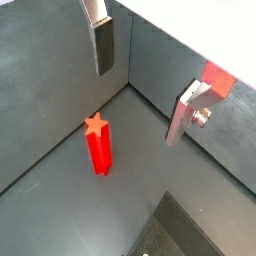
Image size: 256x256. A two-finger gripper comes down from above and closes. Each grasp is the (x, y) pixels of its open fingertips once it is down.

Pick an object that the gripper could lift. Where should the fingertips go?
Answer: [[81, 145], [115, 135]]

